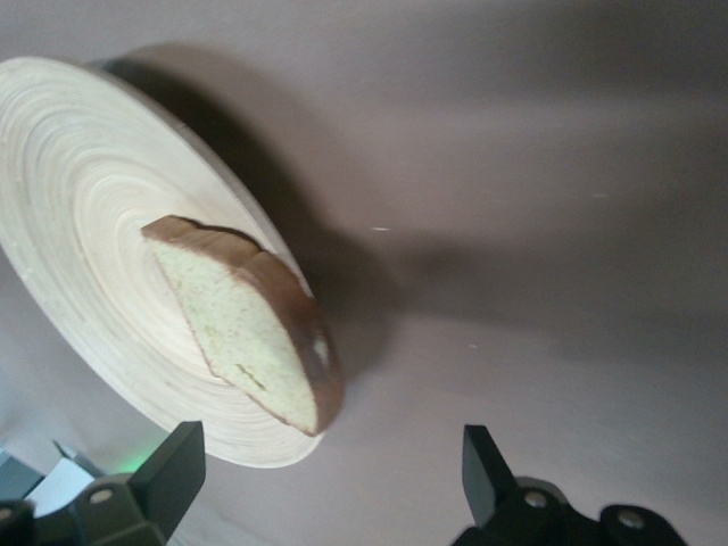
Q: Seen in the photo, is the plate near (97, 164) positioned left or right of the bread near (258, 330)?
A: left
Q: Based on this camera view, which vertical direction (down or up) increases the gripper's clearance from the plate near (97, 164)?
A: down
Q: Which direction on screen, down or up, brings the bread near (258, 330) to the plate near (97, 164)?
A: up
Q: Moving 200mm along the pointing direction, do the gripper's fingertips overshoot the plate near (97, 164)? True or false?
A: True.
